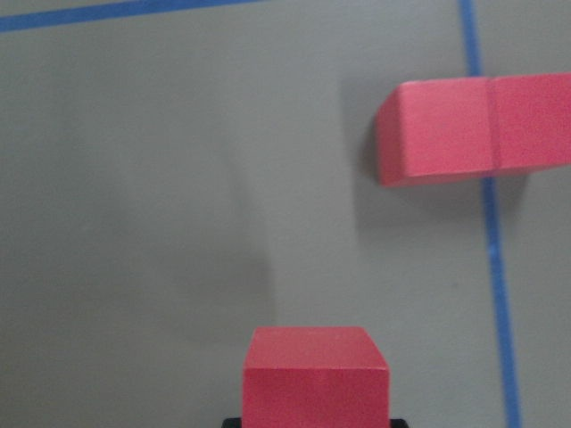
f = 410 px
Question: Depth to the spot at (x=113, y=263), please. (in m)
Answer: Along the camera's viewing axis, the spot at (x=113, y=263) is 0.268 m out.

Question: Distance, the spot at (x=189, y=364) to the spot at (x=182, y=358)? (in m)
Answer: Straight-line distance, the spot at (x=189, y=364) to the spot at (x=182, y=358): 0.006 m.

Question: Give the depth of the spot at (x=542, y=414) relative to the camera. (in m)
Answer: The camera sees the spot at (x=542, y=414) at a depth of 0.271 m.

